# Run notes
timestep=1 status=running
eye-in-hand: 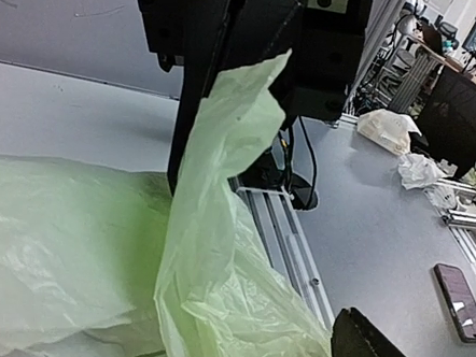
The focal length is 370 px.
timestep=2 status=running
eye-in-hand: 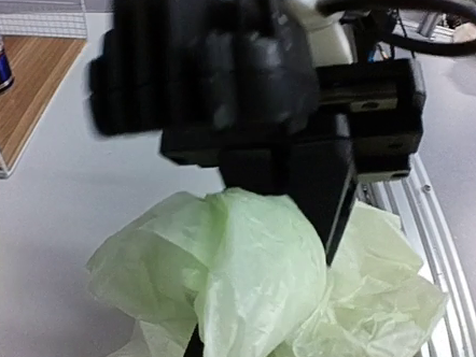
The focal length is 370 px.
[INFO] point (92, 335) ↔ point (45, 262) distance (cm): 9.2
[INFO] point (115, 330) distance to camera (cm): 31.2
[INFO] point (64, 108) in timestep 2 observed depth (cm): 47.1
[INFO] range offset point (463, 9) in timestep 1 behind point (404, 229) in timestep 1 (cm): 347.9
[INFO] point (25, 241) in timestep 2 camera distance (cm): 34.6
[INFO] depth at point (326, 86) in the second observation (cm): 12.0
